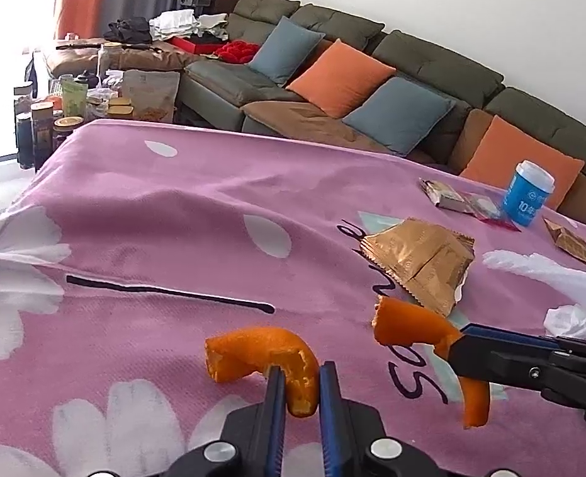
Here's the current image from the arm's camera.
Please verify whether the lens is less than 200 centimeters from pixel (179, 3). No
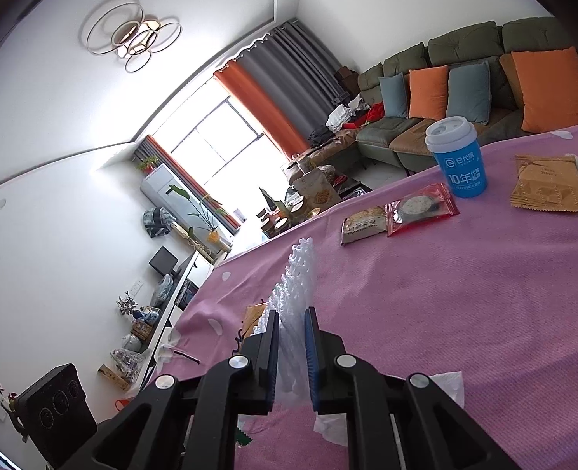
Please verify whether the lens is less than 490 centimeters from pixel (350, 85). Yes
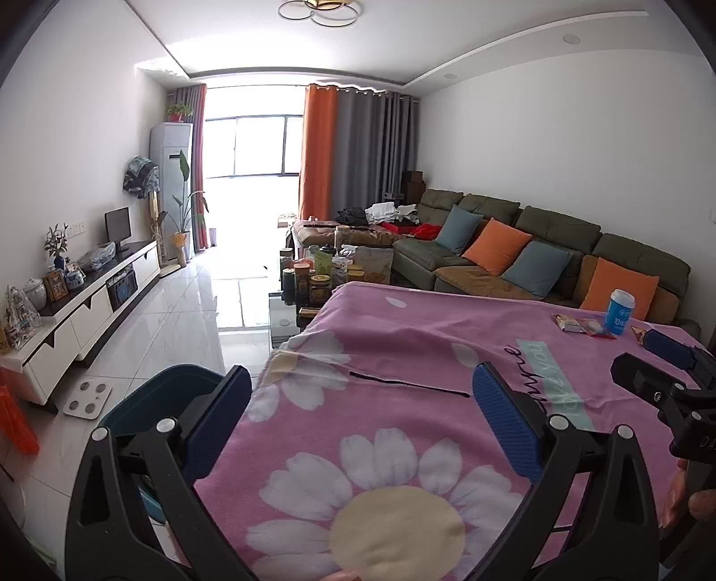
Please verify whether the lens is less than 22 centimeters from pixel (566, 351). No
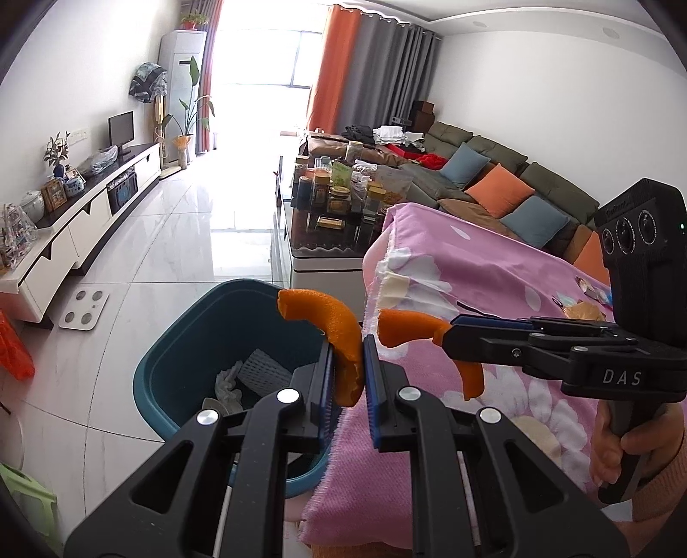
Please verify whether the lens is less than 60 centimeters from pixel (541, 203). No
